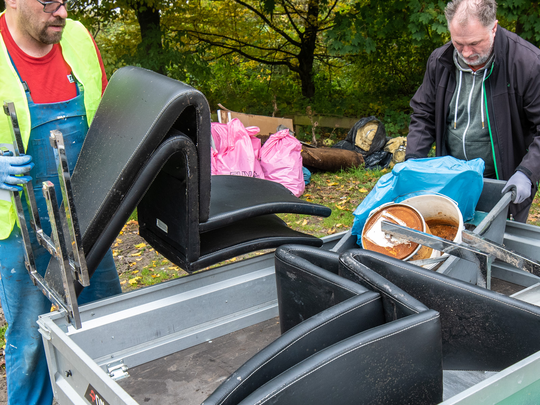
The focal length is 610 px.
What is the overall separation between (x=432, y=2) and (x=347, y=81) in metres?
4.08

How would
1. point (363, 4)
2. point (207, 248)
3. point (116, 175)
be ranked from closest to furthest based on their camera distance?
point (116, 175)
point (207, 248)
point (363, 4)

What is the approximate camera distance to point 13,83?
247 centimetres

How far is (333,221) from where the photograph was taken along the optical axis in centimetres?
615

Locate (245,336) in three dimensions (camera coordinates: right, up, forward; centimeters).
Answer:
(-10, -57, 255)

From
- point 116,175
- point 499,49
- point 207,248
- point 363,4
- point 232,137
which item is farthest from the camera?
point 363,4

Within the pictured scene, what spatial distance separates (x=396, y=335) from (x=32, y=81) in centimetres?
182

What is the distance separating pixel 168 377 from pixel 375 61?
9907mm

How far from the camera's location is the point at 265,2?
9.75 meters

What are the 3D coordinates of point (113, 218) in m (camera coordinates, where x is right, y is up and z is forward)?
(-0.51, -0.06, 2.04)

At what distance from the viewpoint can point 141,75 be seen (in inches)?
85.0

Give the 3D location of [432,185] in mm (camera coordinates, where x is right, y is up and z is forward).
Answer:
(776, 78, 2871)

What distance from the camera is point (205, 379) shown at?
2247 mm

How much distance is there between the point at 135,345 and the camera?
2.33m

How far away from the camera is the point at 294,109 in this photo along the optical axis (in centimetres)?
1135

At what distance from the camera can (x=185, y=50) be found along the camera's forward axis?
1064 centimetres

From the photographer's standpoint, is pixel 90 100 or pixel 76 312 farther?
pixel 90 100

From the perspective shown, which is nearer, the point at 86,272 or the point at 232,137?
the point at 86,272

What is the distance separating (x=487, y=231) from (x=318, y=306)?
1.09 metres

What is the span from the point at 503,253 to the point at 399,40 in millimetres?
7837

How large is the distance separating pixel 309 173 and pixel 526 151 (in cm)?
431

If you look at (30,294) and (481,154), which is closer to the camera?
(30,294)

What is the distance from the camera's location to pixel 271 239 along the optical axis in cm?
244
